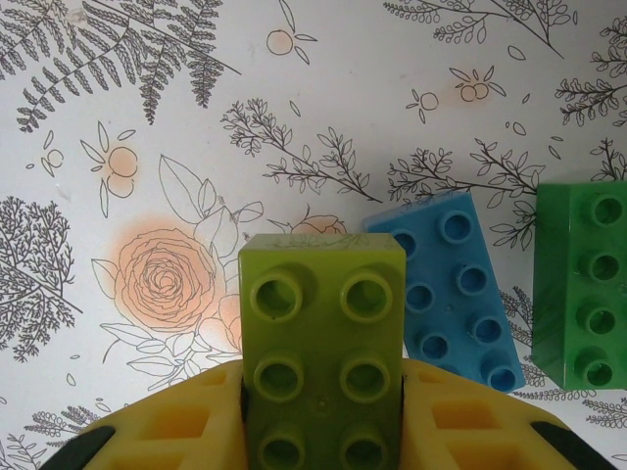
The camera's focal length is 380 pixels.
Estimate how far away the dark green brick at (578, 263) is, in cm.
11.6
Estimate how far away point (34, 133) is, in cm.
13.2
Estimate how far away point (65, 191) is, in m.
0.13
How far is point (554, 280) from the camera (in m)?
0.12
